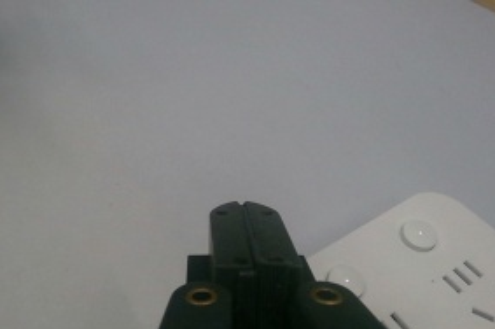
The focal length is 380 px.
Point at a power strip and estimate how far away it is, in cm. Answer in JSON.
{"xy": [457, 293], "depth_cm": 14.4}
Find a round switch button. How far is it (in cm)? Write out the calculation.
Position in the image: (418, 233)
Edges: (401, 236), (436, 236)
Apparent size = 436 - 401 = 35 px
Real size: about 1.5 cm
Distance from the camera = focal length * real size / apparent size = 380 * 1.5 / 35 = 16.3 cm
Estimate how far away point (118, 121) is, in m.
0.248
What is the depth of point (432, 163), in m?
0.228
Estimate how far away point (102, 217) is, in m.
0.203
